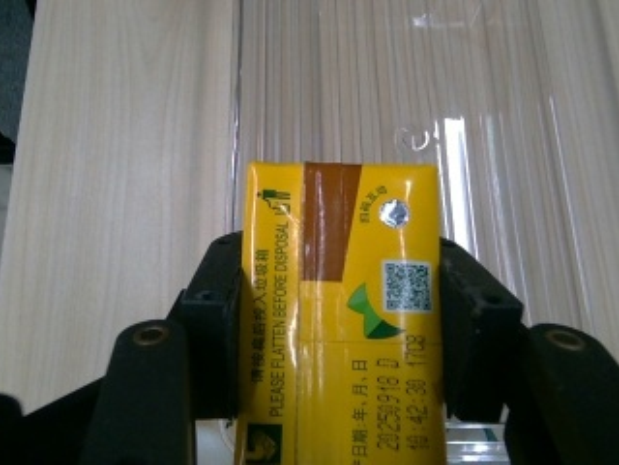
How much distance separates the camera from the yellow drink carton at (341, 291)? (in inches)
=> It's about 2.8 inches away.
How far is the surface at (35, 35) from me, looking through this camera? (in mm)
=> Approximately 230 millimetres.
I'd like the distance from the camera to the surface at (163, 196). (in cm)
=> Close to 20.9 centimetres.
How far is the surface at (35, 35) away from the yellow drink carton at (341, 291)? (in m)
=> About 0.257 metres.
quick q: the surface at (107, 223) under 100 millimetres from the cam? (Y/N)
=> N.
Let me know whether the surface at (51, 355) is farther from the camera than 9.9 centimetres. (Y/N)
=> Y.
